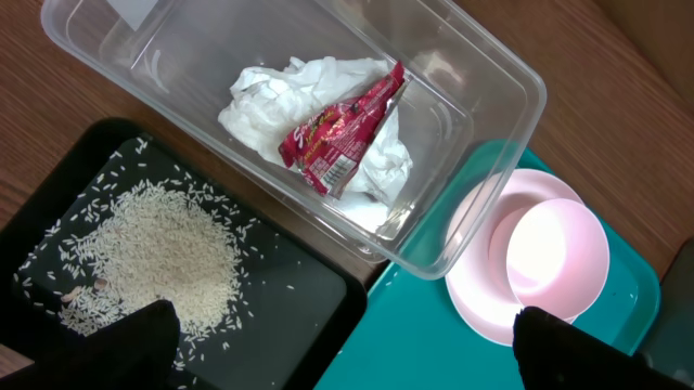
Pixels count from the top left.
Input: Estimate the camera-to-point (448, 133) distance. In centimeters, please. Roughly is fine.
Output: 37
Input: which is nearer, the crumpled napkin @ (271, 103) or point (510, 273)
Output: crumpled napkin @ (271, 103)
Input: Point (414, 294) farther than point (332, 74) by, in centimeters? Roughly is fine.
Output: 6
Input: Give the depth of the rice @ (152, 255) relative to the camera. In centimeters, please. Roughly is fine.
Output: 31
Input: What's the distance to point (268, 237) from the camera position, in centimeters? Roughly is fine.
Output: 33
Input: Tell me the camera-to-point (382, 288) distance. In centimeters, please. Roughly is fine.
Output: 36
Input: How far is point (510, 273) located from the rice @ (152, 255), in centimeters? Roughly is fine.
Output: 36
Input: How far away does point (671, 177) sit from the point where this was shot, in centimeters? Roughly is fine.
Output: 44
